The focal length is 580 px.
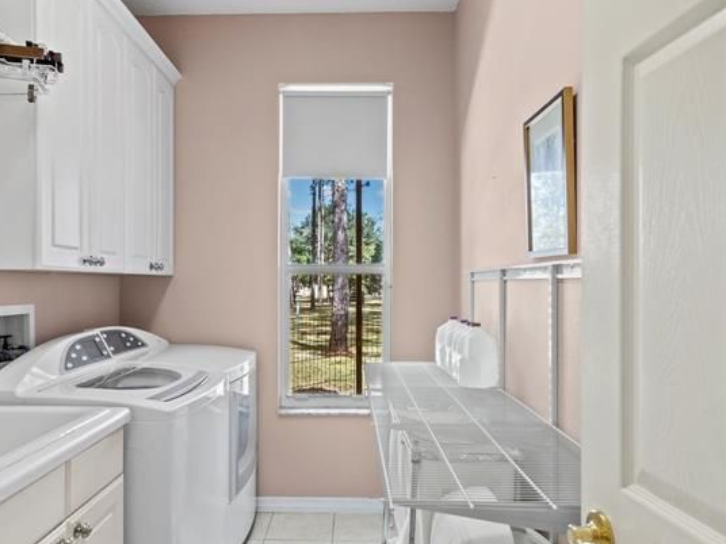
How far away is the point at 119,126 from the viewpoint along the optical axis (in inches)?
95.5

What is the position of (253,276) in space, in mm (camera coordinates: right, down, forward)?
(-615, 26, 3200)

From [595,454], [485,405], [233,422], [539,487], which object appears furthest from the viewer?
[233,422]

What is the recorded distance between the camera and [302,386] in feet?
11.0

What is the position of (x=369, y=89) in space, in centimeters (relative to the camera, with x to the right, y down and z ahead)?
(3, -104, 327)

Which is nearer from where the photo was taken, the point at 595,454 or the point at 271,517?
the point at 595,454

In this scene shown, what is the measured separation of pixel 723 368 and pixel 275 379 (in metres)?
2.76

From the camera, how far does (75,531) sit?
1.46 m

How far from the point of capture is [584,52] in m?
0.96

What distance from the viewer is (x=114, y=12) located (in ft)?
7.63

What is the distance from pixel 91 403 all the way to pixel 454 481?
4.04 ft

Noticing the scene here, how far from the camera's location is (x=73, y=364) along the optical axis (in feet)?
7.16

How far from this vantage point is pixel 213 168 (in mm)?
3194

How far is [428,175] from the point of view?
324 cm

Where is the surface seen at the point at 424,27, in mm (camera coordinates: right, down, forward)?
(338, -1361, 3218)

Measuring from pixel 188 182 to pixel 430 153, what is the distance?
136 centimetres

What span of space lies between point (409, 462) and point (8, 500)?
852 millimetres

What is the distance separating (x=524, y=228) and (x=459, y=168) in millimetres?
1240

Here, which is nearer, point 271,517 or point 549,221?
point 549,221

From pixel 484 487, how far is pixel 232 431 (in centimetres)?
161

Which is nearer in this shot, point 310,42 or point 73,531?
point 73,531

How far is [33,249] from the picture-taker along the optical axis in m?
1.79

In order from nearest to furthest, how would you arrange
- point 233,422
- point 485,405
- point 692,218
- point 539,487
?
1. point 692,218
2. point 539,487
3. point 485,405
4. point 233,422
